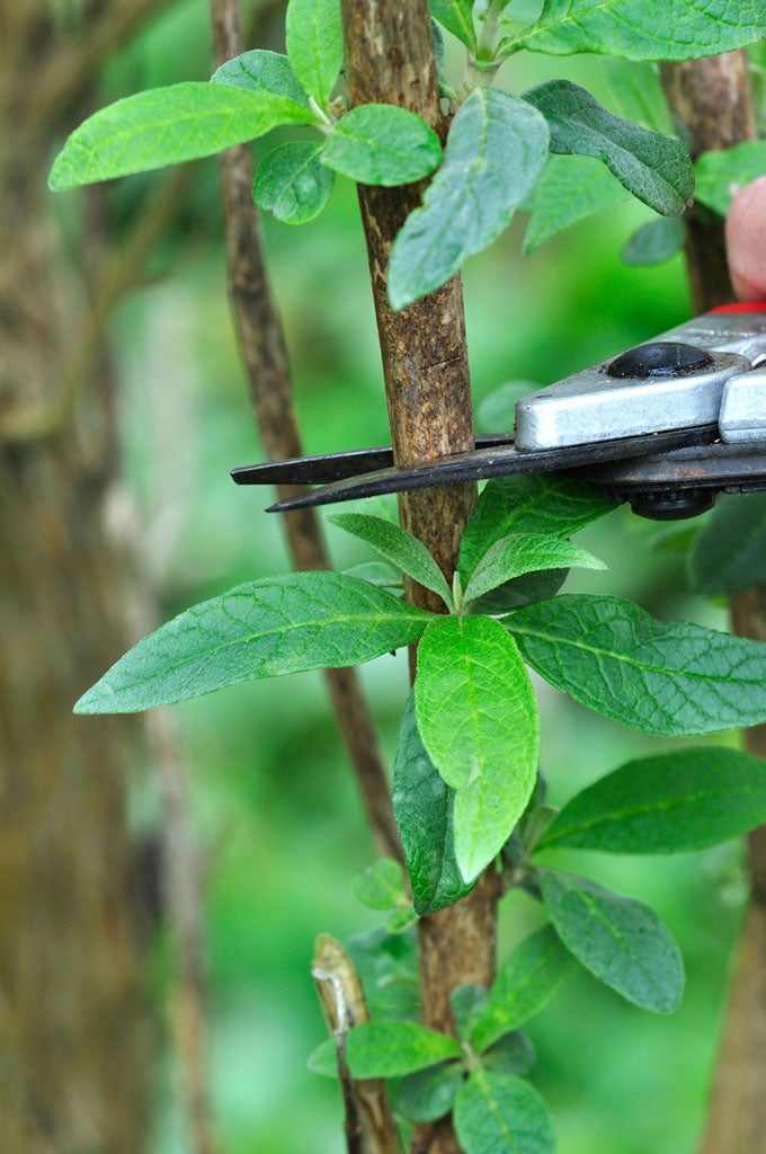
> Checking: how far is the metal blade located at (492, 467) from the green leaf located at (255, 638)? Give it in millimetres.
About 42 mm
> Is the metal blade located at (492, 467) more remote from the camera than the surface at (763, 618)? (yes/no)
No
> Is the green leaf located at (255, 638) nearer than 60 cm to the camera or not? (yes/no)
Yes
